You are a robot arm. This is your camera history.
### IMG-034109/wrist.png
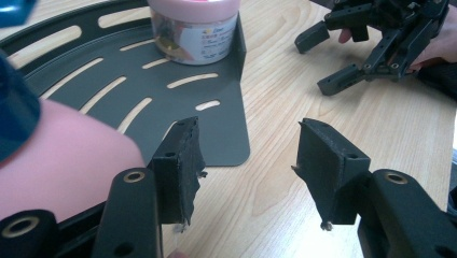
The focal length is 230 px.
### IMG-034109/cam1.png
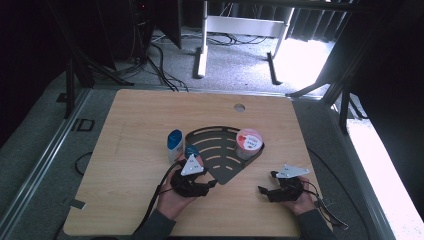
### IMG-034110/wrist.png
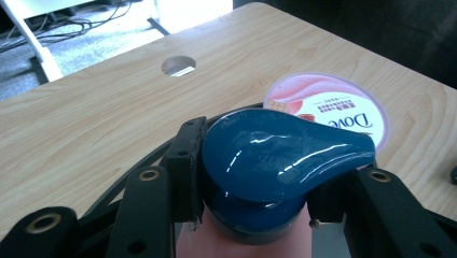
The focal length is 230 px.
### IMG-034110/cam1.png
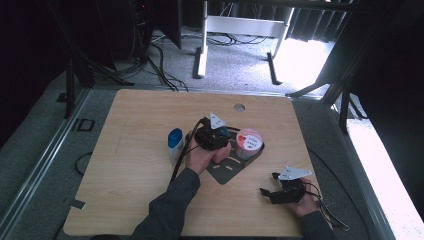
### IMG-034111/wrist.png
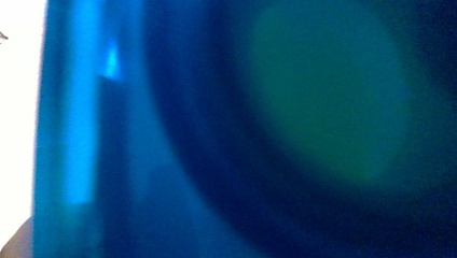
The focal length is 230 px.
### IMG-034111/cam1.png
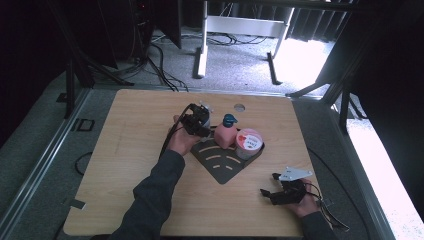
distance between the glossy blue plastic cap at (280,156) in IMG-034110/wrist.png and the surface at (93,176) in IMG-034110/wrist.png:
21.5 centimeters
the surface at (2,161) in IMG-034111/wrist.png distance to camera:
21.6 centimeters
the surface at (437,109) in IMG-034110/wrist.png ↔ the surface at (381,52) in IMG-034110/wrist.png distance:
99.0 centimeters
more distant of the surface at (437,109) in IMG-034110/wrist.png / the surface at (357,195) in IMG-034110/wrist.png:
the surface at (437,109) in IMG-034110/wrist.png
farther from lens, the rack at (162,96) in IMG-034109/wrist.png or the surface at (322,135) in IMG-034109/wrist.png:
the rack at (162,96) in IMG-034109/wrist.png
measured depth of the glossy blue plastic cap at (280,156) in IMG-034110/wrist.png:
7.5 centimeters
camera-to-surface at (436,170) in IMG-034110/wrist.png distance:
23.3 centimeters
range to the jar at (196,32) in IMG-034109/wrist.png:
22.6 centimeters
